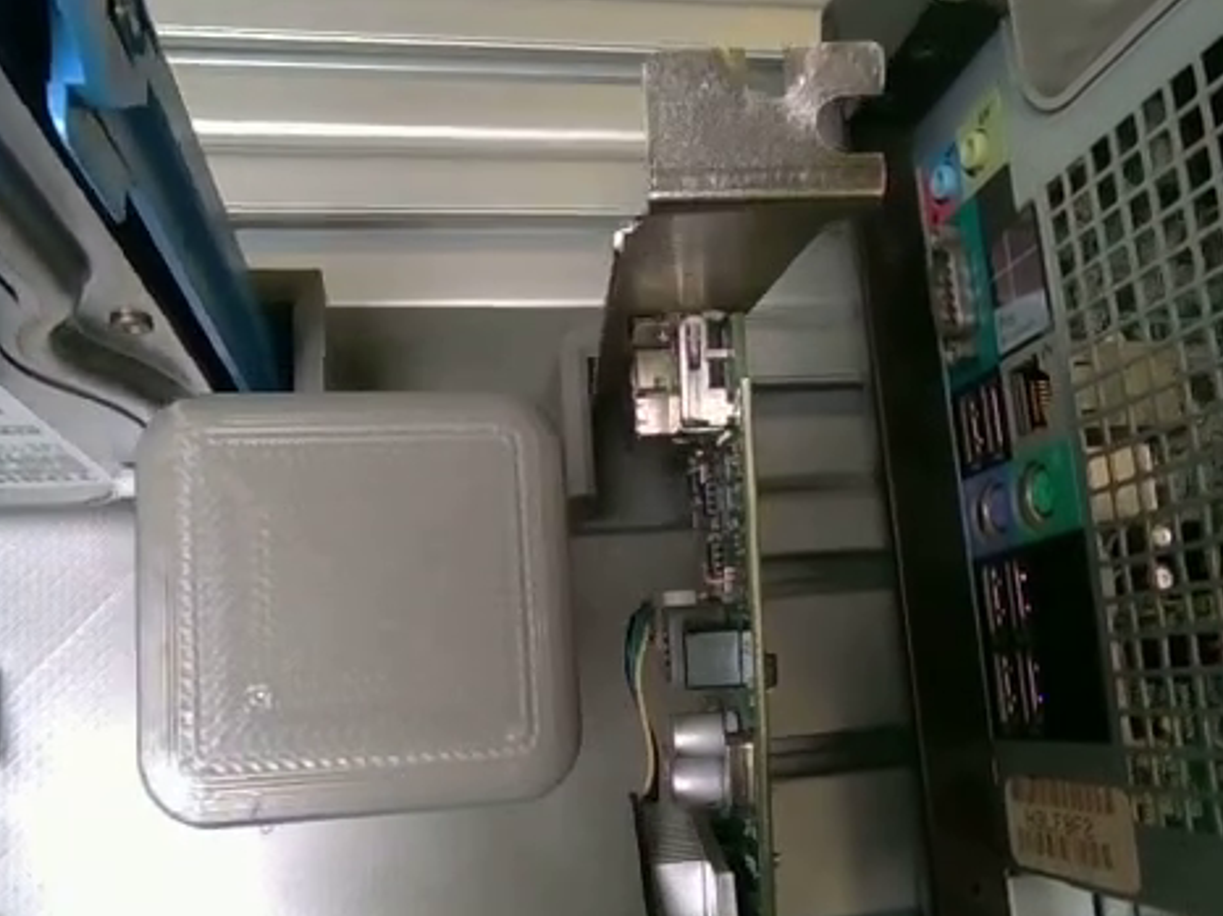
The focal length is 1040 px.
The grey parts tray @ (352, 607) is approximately 27 mm in width.
